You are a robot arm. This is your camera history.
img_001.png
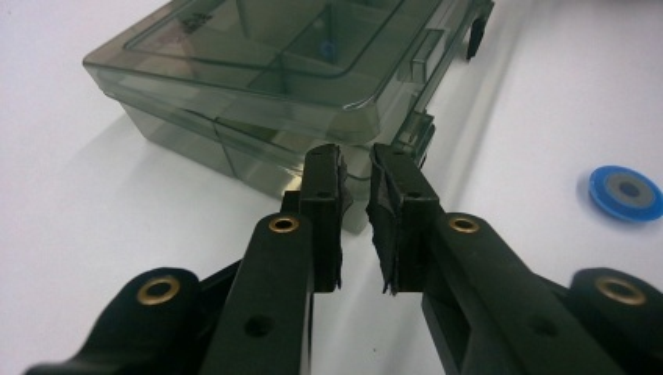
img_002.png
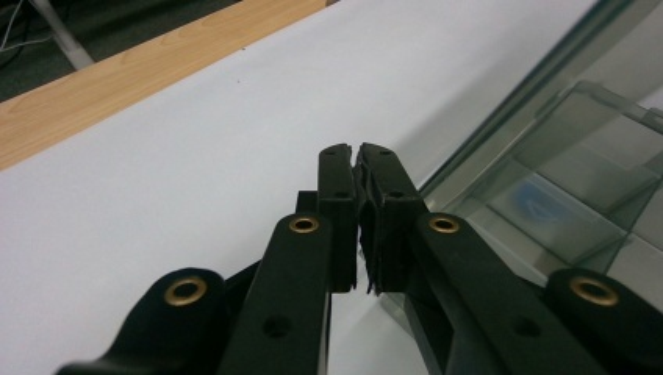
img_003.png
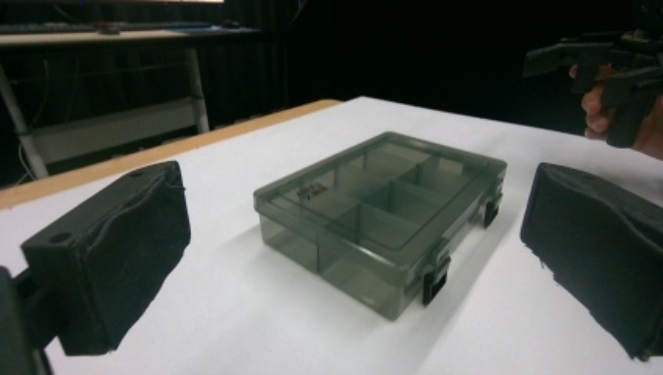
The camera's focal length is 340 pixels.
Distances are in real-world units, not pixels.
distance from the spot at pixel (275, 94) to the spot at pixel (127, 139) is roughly 97.7 centimeters
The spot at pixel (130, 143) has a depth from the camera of 163.8 centimeters.
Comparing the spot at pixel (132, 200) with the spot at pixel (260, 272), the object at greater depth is the spot at pixel (260, 272).
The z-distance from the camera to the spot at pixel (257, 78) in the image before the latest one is 27.4 centimeters.
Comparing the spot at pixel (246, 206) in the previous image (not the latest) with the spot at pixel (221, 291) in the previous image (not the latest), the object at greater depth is the spot at pixel (246, 206) in the previous image (not the latest).
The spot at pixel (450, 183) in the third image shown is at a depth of 30.7 centimeters.
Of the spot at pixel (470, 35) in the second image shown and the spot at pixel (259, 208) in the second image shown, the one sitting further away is the spot at pixel (470, 35) in the second image shown.
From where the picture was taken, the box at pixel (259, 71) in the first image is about 14.0 centimeters away.
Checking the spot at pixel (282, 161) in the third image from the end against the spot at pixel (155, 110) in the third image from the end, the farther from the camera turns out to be the spot at pixel (155, 110) in the third image from the end.
